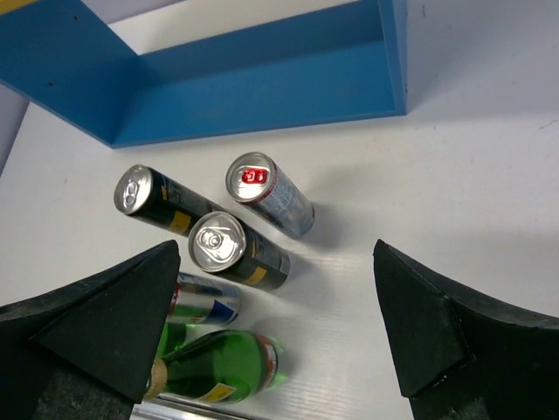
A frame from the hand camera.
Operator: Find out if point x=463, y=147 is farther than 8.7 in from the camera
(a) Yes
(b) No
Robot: (a) Yes
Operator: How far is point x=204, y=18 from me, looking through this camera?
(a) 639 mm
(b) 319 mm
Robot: (a) 639 mm
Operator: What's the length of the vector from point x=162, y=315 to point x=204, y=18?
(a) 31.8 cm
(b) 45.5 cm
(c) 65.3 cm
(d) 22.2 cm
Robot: (c) 65.3 cm
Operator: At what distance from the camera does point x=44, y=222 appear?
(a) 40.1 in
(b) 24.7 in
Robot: (b) 24.7 in
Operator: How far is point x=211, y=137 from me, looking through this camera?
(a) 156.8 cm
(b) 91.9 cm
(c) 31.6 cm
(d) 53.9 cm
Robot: (d) 53.9 cm
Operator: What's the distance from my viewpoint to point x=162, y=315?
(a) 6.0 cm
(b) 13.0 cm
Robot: (b) 13.0 cm
